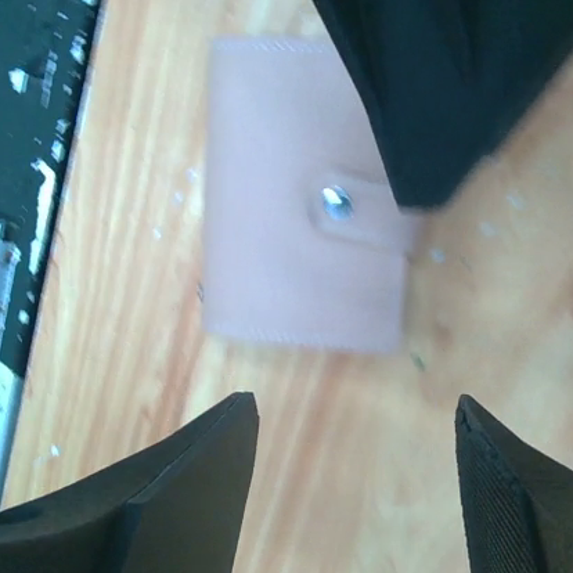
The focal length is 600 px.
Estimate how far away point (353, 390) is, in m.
0.25
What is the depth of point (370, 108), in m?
0.12
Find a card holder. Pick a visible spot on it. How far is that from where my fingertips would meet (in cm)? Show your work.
Where the fingertips would meet: at (350, 407), depth ~ 14.9 cm
Card holder: at (312, 235), depth ~ 20.6 cm
Forward = object depth - fingertip depth = 20.6 - 14.9 = 5.7 cm
Right of the fingertips ~ -1.6 cm
Down from the fingertips ~ -5.2 cm
Total distance = sqrt(forward**2 + right**2 + down**2) = sqrt(5.7**2 + (-1.6)**2 + (-5.2)**2) = 7.9 cm
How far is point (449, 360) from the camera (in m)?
0.24
